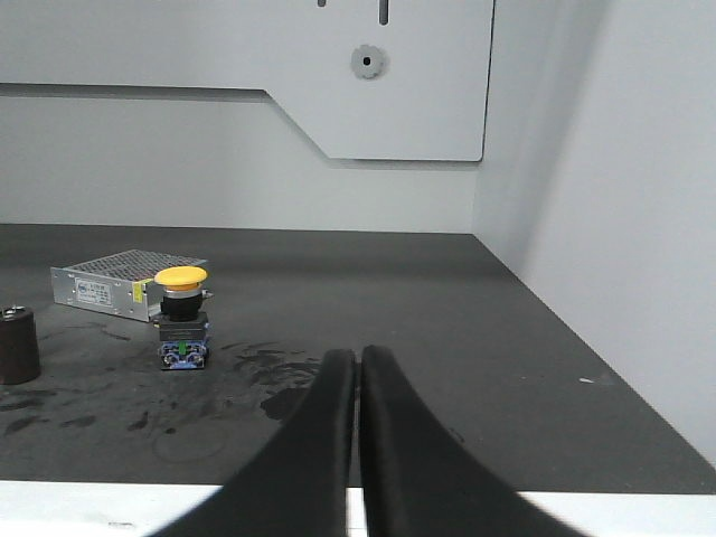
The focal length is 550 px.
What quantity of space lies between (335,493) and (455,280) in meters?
0.645

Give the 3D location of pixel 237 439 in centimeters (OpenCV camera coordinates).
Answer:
(-7.5, 11.8, 34.9)

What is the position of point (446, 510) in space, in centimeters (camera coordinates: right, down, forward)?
(1.0, 3.0, 6.4)

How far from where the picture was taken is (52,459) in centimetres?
32.5

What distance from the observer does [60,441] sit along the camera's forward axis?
1.125 ft

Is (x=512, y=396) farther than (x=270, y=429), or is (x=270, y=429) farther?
(x=512, y=396)

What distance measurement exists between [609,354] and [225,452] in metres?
0.322

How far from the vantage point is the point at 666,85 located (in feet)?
1.349

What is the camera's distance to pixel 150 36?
2.927 ft

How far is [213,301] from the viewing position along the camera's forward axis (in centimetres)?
60.6

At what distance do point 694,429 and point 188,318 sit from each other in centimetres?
36.0

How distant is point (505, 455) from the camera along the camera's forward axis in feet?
1.106

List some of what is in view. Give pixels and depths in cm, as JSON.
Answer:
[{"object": "yellow-capped switch", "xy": [182, 318], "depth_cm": 43.5}, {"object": "grey wall", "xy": [627, 224], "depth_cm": 45.4}]

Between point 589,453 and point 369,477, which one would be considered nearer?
point 369,477

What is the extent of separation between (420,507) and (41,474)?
12.66 inches

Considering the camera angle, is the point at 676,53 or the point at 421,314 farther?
the point at 421,314

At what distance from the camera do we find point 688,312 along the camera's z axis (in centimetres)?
36.9

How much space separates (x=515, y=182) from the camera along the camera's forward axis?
29.25 inches
